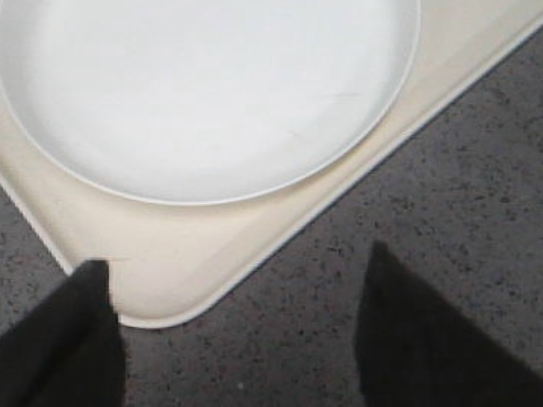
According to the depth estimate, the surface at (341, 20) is thirty-three centimetres from the camera.
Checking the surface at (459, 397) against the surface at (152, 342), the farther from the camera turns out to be the surface at (152, 342).
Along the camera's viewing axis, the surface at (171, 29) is thirty-four centimetres out.
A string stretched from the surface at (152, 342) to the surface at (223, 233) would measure five centimetres.
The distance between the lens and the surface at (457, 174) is thirty centimetres.
